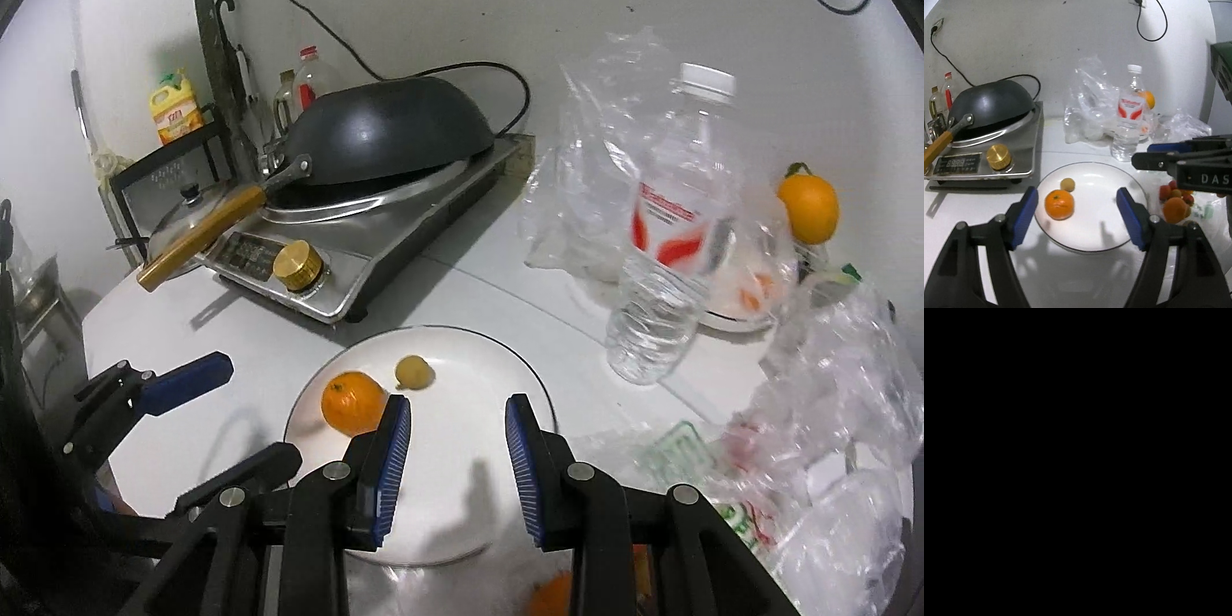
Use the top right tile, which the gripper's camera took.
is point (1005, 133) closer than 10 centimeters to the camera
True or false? False
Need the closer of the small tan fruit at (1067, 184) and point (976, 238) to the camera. Going with point (976, 238).
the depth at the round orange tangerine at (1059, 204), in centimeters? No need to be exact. 19 centimeters.
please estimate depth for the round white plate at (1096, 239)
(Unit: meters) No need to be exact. 0.17 meters or so.
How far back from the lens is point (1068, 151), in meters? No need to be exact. The camera is 0.38 meters from point (1068, 151).
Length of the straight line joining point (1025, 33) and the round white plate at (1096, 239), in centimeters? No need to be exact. Close to 68 centimeters.
